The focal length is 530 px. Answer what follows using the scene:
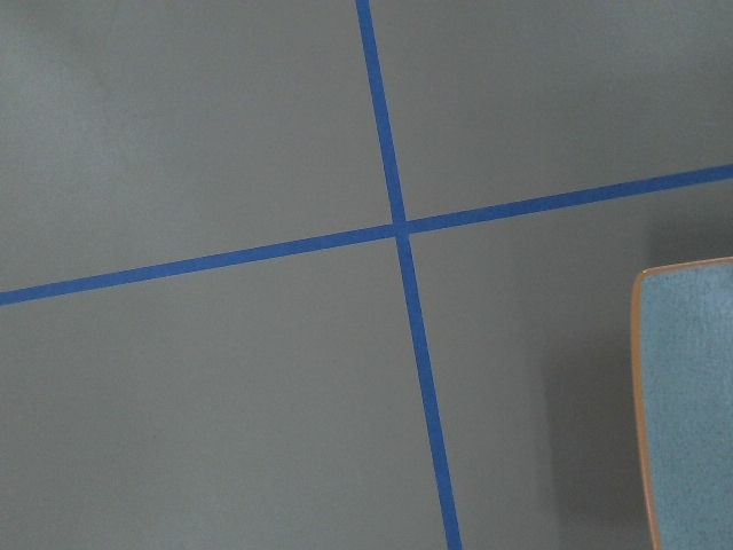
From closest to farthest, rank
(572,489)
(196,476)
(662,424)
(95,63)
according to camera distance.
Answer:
(662,424)
(572,489)
(196,476)
(95,63)

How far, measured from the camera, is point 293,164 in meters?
0.408

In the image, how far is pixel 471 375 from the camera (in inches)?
15.17

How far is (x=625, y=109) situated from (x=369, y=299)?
234 mm

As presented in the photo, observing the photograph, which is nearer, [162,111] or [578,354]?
[578,354]

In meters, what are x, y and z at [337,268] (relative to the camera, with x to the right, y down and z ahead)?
(-0.022, -0.007, 0.400)

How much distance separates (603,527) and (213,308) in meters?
0.321

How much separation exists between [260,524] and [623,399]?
27.7cm

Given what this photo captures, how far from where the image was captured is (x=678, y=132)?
0.384 meters

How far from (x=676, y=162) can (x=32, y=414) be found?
521 mm

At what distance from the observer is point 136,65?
1.395 ft

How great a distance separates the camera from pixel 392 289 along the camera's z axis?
15.55 inches

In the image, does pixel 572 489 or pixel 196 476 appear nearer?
pixel 572 489

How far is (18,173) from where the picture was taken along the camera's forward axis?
16.85 inches

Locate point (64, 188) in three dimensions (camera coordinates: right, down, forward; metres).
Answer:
(-0.241, -0.071, 0.423)

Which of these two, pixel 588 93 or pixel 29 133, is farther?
pixel 29 133

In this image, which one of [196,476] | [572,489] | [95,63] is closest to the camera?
[572,489]

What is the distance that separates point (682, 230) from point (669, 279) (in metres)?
0.087

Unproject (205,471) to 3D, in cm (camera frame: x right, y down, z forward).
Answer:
(-12.0, 14.5, 39.8)

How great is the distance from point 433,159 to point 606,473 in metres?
0.256

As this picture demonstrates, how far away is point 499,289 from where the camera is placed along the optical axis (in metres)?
0.388

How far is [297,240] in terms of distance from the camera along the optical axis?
1.325 feet

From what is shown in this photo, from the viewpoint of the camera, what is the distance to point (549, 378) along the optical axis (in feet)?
1.247
